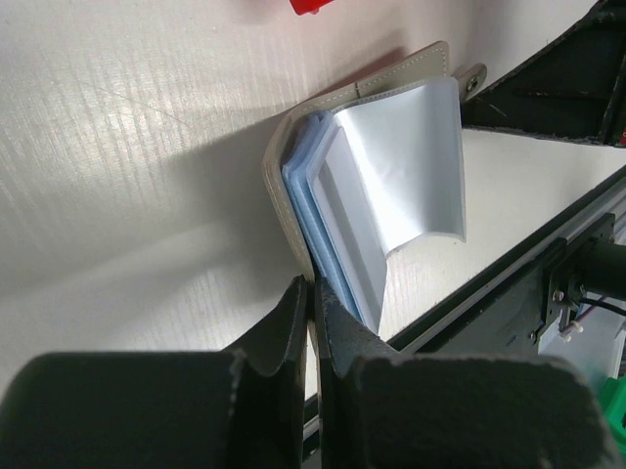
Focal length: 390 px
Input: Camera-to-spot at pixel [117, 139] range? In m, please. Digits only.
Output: 0.132
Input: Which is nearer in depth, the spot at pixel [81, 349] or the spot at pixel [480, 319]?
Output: spot at pixel [81, 349]
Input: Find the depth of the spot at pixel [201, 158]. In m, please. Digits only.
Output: 0.152
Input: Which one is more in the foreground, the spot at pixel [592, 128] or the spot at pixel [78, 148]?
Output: spot at pixel [78, 148]
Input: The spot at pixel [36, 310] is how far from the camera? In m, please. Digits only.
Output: 0.130
